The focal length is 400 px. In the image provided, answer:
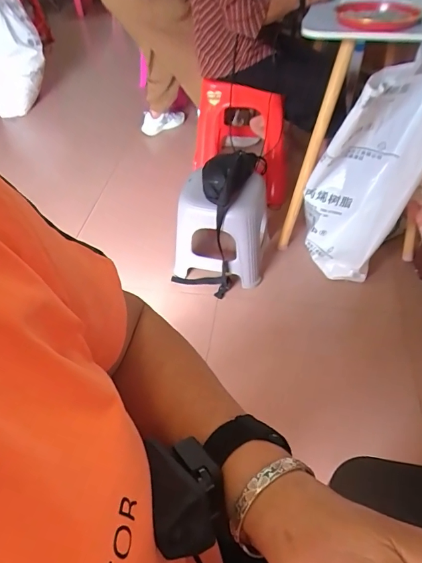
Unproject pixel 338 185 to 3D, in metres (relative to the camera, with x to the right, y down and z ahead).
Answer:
(0.412, -0.311, 1.281)

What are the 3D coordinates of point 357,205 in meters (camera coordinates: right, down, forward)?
(0.489, -0.253, 1.316)

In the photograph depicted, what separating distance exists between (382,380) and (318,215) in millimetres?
586

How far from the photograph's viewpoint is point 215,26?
3.769 feet

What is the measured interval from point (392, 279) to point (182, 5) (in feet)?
3.809

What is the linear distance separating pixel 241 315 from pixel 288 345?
0.191 metres

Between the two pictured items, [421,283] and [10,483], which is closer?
[10,483]

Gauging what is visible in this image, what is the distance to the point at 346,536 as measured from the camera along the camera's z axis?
167 millimetres

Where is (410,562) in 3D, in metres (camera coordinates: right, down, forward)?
(0.080, 0.112, 0.158)

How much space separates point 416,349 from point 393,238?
482 mm

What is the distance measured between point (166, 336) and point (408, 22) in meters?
1.082

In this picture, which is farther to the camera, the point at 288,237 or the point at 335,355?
the point at 288,237

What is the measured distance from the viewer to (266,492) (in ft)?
0.658

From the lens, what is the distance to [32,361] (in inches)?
6.67

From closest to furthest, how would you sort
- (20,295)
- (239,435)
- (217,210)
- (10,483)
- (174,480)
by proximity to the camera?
1. (10,483)
2. (20,295)
3. (174,480)
4. (239,435)
5. (217,210)

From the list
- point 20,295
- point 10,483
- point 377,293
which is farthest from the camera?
point 377,293

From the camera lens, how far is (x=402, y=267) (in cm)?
141.1

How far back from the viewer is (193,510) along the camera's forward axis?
19.5cm

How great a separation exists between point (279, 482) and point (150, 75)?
1.921 metres

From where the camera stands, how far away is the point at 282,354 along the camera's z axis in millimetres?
1349

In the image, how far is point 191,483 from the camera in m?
0.203

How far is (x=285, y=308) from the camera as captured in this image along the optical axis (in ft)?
4.474

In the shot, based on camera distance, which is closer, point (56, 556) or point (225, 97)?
point (56, 556)
